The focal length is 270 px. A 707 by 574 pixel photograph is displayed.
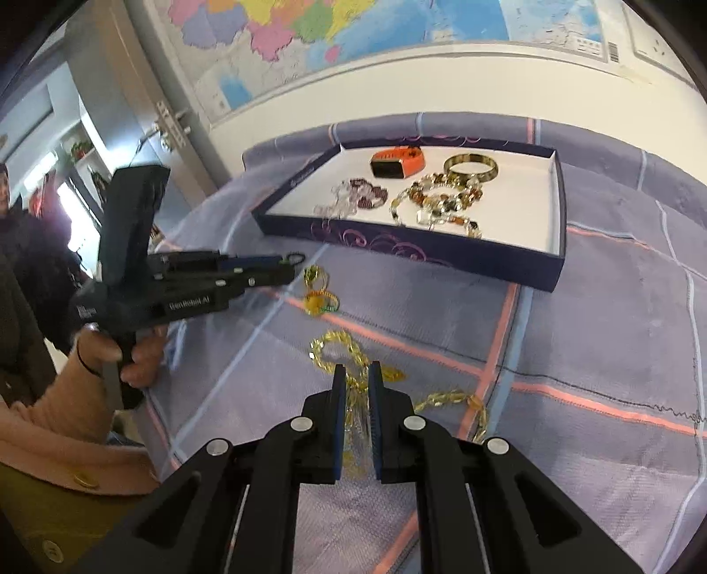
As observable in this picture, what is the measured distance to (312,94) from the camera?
0.386 m

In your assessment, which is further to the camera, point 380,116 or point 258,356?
point 380,116

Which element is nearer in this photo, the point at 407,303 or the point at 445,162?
the point at 407,303

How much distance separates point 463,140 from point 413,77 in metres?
0.151

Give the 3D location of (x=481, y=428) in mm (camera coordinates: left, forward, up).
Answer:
(-61, 111, -60)

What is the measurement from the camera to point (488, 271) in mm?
163

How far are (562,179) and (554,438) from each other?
20.2cm

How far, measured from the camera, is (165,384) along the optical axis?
0.641 ft

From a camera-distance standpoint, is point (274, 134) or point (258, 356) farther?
point (274, 134)

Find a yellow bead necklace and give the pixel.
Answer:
(336, 349)

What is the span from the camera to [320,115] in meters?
0.421

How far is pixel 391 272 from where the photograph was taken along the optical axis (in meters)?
0.196

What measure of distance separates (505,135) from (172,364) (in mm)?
468

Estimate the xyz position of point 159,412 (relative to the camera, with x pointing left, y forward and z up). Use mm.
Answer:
(170, 177, -93)

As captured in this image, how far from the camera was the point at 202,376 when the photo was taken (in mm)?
188

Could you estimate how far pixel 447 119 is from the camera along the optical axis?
0.301 m

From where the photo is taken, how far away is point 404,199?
24.9 centimetres

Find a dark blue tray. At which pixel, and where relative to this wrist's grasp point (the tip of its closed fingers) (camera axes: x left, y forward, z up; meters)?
(424,254), offset (-0.048, 0.056, 0.073)

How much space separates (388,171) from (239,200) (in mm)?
255
